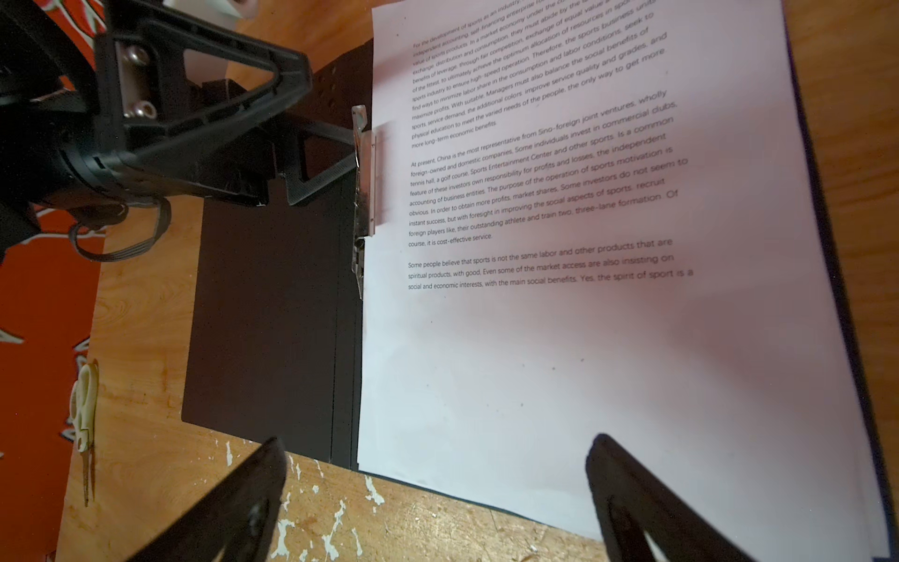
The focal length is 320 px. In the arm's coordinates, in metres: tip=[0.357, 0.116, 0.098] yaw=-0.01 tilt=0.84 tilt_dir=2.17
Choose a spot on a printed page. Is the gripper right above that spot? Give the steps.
Printed page: at (597, 285)
Where the gripper would land: (518, 404)
Error right in the image: about 0.040 m
Error up in the image: about 0.053 m
Image right, in the arm's axes = (cos(yaw), sin(yaw)) = (cos(-0.01), sin(-0.01)) = (1.000, -0.010)
Image up, in the arm's axes = (-sin(yaw), cos(yaw)) = (0.010, 1.000)
Move = error right * image right + error up * image up = 0.040 * (1.000, -0.010) + 0.053 * (0.010, 1.000) = (0.041, 0.053) m
Goal = tip + move = (0.357, 0.116) + (0.041, 0.053) = (0.398, 0.169) m
Length of the move = sqrt(0.041^2 + 0.053^2) = 0.067 m
Lined up (within 0.02 m)? 0.067 >= 0.02, so no
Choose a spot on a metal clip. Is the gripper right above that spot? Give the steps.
Metal clip: at (363, 223)
Where the gripper would land: (518, 404)
Error right in the image: about -0.101 m
Error up in the image: about 0.105 m
Image right, in the arm's axes = (cos(yaw), sin(yaw)) = (cos(-0.01), sin(-0.01)) = (1.000, -0.010)
Image up, in the arm's axes = (-sin(yaw), cos(yaw)) = (0.010, 1.000)
Move = error right * image right + error up * image up = -0.101 * (1.000, -0.010) + 0.105 * (0.010, 1.000) = (-0.100, 0.106) m
Goal = tip + move = (0.357, 0.116) + (-0.100, 0.106) = (0.257, 0.222) m
Length of the move = sqrt((-0.100)^2 + 0.106^2) = 0.146 m
Lined up (within 0.02 m)? 0.146 >= 0.02, so no
